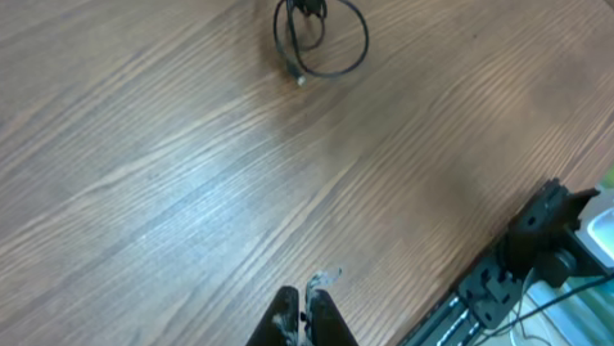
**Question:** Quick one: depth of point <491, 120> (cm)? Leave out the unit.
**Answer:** 63.6

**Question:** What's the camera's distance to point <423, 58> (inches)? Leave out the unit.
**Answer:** 25.1

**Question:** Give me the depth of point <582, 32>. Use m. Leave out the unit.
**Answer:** 0.744

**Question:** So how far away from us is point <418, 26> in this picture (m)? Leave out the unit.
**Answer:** 0.653

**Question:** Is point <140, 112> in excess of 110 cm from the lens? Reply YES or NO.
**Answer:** NO.

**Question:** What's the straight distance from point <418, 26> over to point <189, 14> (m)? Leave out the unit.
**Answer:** 0.349

